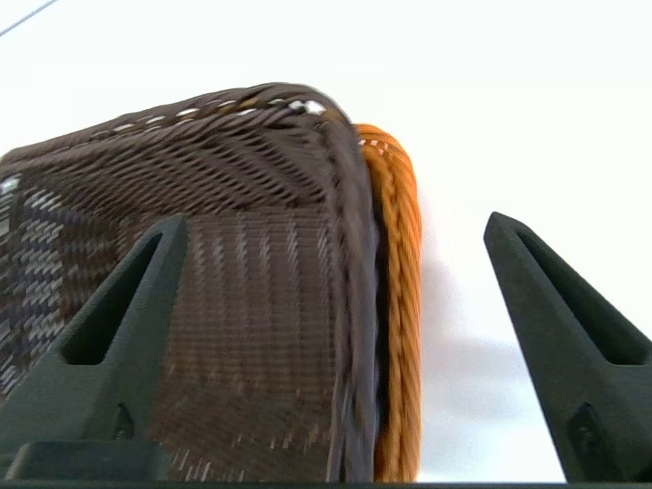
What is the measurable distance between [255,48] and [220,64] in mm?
32

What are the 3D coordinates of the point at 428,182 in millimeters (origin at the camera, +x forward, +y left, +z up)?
(308, -67, 42)

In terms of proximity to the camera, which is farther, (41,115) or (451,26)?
(41,115)

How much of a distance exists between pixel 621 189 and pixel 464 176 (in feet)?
0.295

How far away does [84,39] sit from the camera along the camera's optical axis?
37.4 centimetres

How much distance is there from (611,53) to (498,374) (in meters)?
0.208

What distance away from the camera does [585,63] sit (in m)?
0.286

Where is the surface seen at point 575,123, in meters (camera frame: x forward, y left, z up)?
(0.288, -0.153, 0.075)

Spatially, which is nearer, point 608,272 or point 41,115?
point 608,272

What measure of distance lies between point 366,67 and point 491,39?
0.081 metres

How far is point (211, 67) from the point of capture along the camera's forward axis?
343mm

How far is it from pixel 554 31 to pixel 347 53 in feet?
0.427

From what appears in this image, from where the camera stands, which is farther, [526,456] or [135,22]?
[135,22]

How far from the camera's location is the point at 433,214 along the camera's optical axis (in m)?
0.308

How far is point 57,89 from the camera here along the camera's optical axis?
0.385 metres

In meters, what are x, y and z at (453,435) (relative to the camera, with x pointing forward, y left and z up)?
(0.306, -0.087, -0.131)

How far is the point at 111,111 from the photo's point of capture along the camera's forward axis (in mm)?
367

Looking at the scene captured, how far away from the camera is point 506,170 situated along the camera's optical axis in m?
0.297

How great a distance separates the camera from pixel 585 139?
28.7 cm

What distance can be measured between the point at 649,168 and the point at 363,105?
0.176 m

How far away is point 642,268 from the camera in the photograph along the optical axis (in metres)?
0.280
